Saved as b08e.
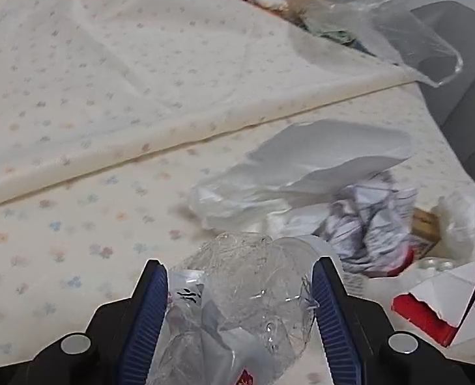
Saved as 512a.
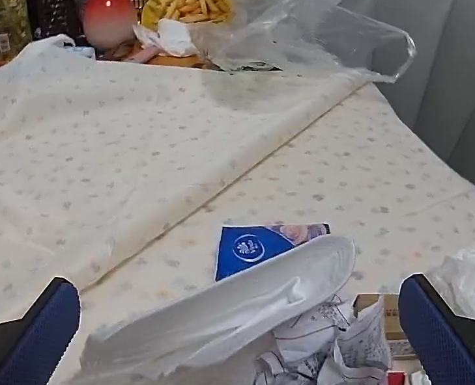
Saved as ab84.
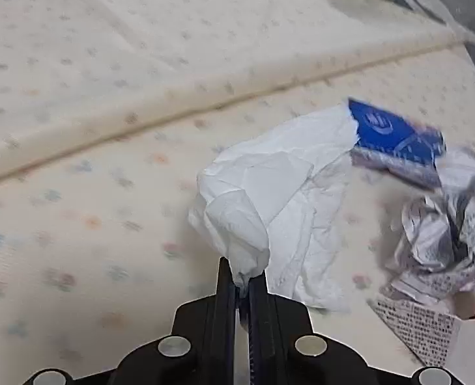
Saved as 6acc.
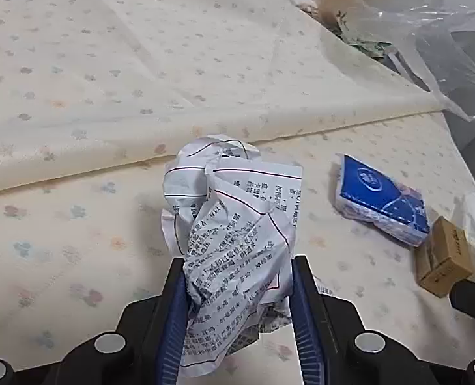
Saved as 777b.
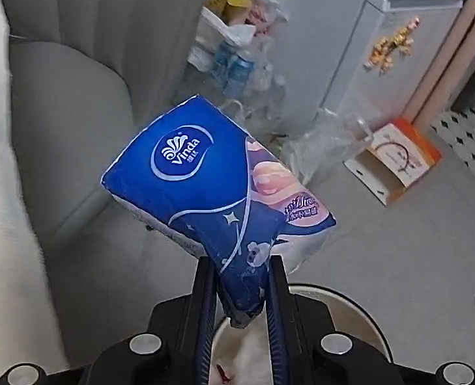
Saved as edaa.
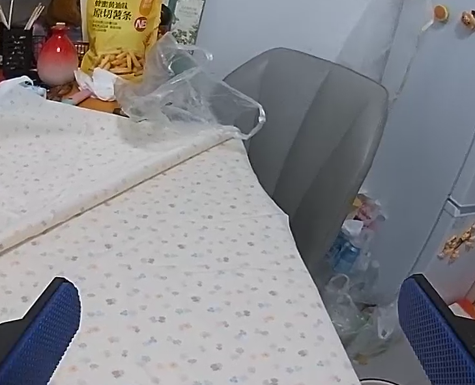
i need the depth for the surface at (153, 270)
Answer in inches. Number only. 17.0
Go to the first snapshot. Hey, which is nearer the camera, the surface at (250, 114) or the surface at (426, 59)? surface at (250, 114)
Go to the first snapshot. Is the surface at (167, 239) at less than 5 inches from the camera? nope
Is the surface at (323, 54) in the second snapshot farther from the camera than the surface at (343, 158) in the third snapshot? yep
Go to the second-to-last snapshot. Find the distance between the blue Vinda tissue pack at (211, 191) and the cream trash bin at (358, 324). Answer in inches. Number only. 17.2
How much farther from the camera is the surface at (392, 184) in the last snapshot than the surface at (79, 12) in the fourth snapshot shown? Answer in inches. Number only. 41.3
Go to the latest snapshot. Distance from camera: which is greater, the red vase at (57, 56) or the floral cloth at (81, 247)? red vase
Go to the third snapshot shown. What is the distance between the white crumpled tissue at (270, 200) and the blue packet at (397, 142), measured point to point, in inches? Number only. 5.0
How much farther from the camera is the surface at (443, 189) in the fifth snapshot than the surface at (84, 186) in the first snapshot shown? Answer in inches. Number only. 39.8
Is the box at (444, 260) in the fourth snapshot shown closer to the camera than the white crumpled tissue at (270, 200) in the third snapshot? nope
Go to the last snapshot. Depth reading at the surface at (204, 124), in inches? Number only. 30.2
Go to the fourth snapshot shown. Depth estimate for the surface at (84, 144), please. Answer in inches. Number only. 7.2
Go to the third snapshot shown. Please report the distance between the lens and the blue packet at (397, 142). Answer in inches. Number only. 8.9
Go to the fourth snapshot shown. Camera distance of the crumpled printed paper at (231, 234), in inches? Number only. 4.7
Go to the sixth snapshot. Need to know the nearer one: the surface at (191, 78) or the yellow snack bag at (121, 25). surface at (191, 78)
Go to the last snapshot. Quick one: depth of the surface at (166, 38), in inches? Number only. 24.0
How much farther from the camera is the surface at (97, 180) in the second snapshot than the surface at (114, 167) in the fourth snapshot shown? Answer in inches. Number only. 5.1
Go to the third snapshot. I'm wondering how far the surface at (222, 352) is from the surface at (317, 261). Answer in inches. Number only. 3.5
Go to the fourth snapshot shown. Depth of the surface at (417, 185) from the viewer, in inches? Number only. 13.5
